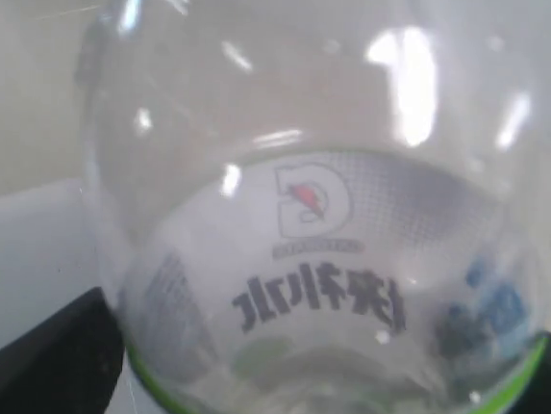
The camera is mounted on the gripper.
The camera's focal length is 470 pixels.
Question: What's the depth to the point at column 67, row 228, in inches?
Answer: 12.2 in.

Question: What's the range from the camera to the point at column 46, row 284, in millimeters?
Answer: 271 mm.

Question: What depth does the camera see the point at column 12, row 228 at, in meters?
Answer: 0.312 m.

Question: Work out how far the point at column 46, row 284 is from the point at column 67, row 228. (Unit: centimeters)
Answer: 4.8 cm.

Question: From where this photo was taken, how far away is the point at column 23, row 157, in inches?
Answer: 15.2 in.

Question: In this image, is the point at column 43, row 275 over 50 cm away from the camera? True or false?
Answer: False.

